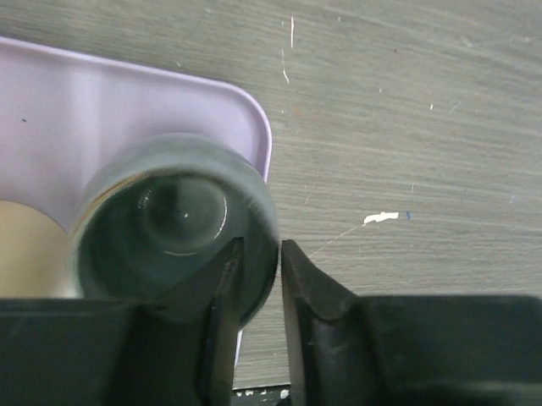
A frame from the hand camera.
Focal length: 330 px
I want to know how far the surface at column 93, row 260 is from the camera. That's 0.144 m.
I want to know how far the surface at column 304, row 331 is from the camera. That's 0.079 m.
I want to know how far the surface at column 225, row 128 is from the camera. That's 0.209 m.
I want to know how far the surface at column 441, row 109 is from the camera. That's 0.254 m.
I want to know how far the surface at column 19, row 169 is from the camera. That's 0.182 m.
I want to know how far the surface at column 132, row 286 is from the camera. That's 0.159 m.
